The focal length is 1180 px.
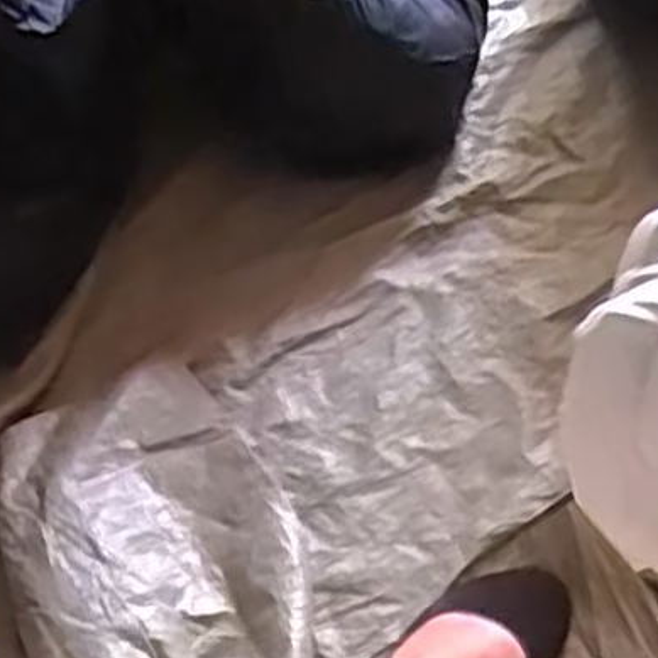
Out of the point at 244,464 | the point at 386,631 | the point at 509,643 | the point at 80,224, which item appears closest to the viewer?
the point at 509,643

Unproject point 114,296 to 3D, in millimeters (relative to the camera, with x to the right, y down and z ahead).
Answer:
(-199, -30, 1086)

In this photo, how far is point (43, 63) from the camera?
951mm

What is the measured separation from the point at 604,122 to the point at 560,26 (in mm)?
163

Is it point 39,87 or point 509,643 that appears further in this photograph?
point 39,87

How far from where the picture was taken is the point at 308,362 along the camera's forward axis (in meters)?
1.027

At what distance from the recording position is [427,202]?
3.726 ft

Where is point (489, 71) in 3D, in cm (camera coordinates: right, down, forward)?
(17.0, -27.2, 125.9)

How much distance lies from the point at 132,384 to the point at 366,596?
0.876ft

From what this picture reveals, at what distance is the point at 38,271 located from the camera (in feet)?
3.557

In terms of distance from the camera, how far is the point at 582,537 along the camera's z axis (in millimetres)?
885

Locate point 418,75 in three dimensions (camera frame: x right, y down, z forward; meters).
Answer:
(0.083, -0.237, 1.109)

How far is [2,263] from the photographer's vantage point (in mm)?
1061

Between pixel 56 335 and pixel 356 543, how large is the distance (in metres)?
0.326

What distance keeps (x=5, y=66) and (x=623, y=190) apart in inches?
23.28

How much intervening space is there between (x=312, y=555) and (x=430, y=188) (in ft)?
1.364

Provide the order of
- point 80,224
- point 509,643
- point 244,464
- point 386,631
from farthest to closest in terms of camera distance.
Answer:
point 80,224 → point 244,464 → point 386,631 → point 509,643

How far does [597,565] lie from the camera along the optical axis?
873 mm

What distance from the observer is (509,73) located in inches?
49.84

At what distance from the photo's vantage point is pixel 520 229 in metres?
1.132

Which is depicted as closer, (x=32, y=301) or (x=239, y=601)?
(x=239, y=601)

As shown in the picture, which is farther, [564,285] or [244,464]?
[564,285]

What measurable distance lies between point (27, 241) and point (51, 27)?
0.208 meters
